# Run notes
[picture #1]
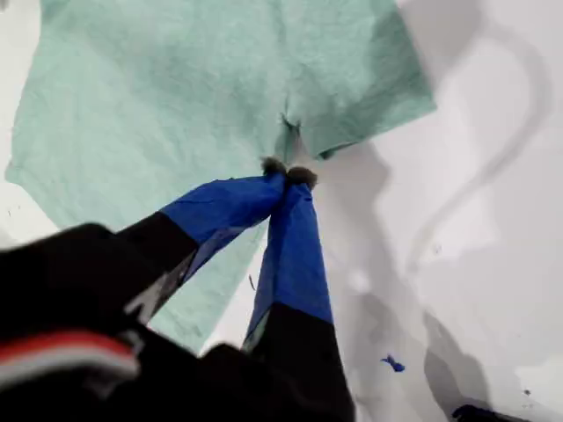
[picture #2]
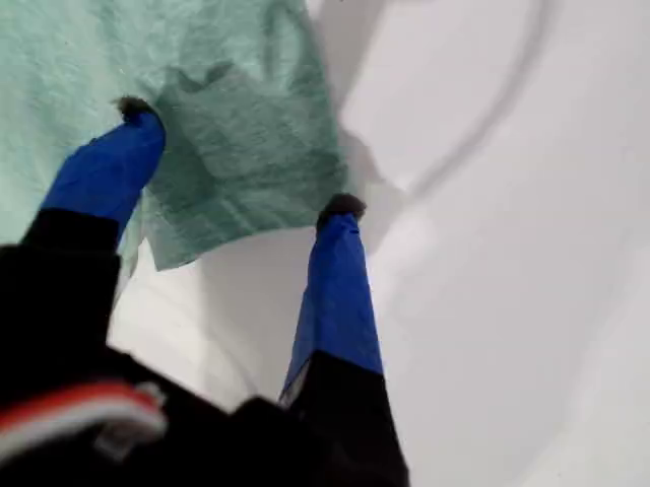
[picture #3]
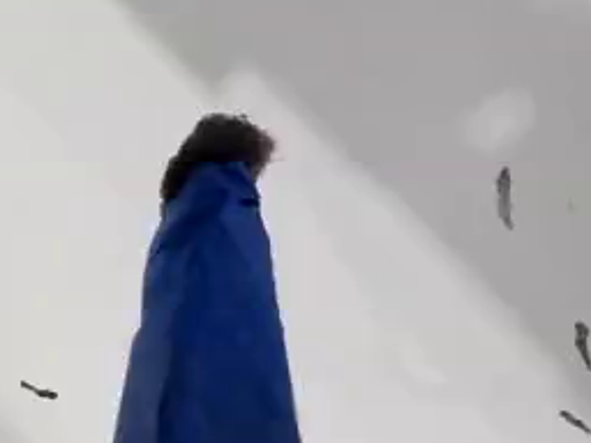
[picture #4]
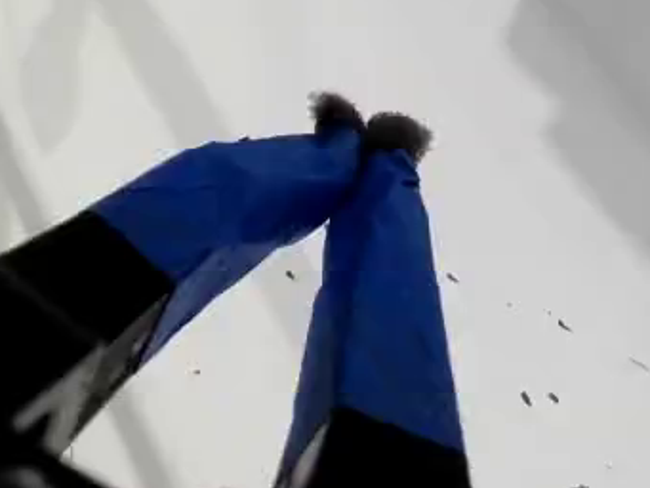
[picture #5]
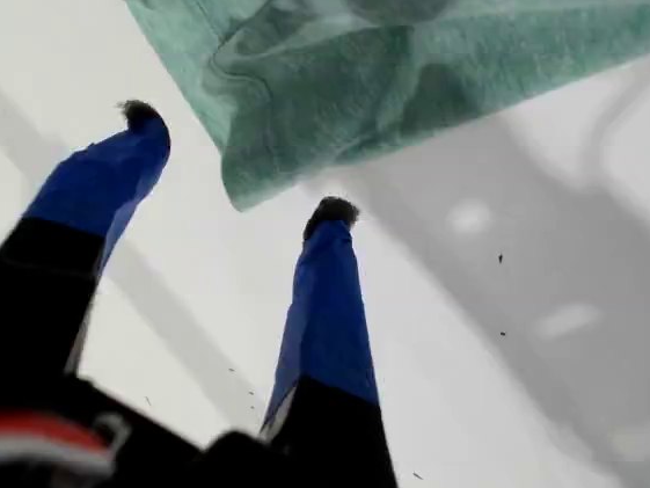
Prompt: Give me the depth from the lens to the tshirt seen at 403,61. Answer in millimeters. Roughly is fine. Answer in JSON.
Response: {"value_mm": 153}

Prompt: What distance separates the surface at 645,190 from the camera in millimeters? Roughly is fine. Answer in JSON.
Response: {"value_mm": 139}

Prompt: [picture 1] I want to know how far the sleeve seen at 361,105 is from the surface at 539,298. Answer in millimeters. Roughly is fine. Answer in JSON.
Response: {"value_mm": 144}

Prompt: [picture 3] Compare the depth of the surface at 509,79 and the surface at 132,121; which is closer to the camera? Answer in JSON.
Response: {"value": "surface at 509,79"}

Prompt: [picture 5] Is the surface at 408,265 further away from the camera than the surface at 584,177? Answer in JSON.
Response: {"value": true}

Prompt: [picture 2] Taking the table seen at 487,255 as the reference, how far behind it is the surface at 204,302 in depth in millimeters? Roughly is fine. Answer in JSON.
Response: {"value_mm": 36}

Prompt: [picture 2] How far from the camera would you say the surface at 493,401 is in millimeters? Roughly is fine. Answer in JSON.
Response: {"value_mm": 214}

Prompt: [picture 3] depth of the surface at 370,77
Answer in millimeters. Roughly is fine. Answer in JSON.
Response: {"value_mm": 185}

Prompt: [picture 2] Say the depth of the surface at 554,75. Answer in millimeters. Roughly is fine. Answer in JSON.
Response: {"value_mm": 154}

